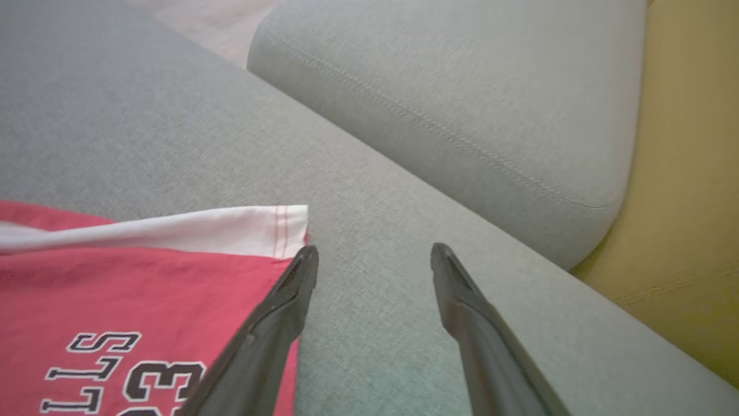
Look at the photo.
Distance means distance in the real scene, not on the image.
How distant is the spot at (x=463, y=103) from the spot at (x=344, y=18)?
0.202 m
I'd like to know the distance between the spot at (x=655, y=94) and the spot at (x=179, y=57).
0.682 m
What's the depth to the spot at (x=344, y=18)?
0.375 m
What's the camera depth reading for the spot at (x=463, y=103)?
0.332 m
